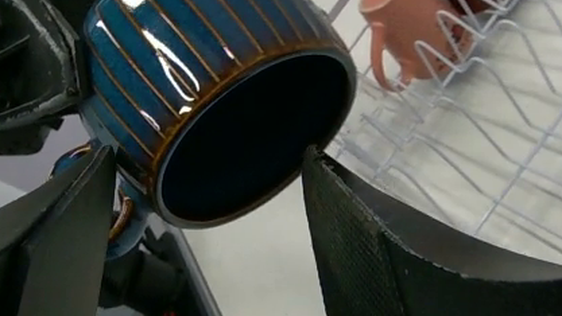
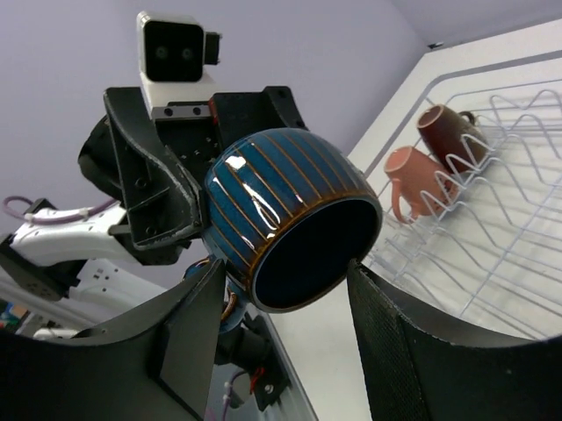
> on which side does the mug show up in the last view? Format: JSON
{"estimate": "right"}
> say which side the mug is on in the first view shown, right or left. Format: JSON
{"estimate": "right"}
